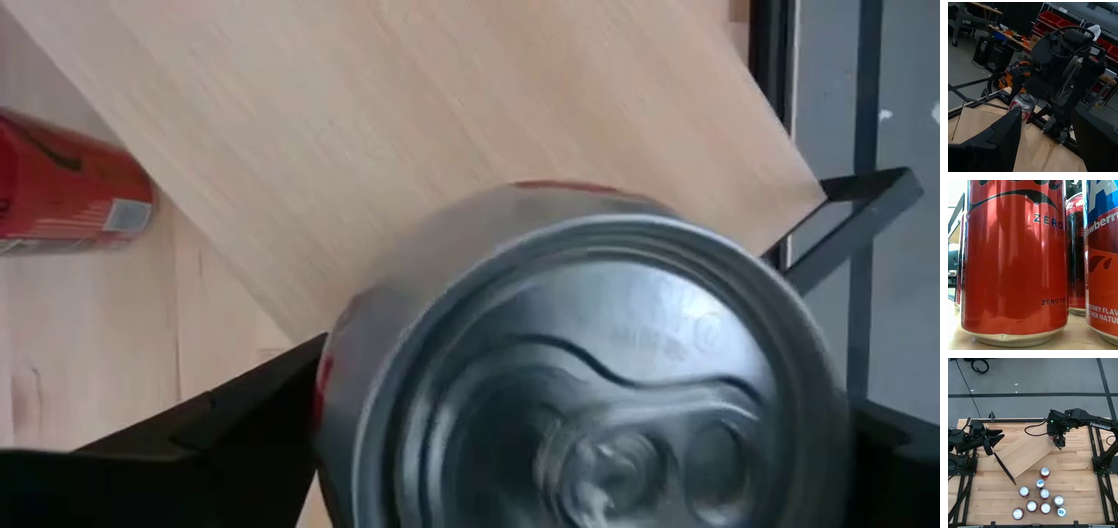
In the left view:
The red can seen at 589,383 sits 0.05 m from the gripper's fingertips.
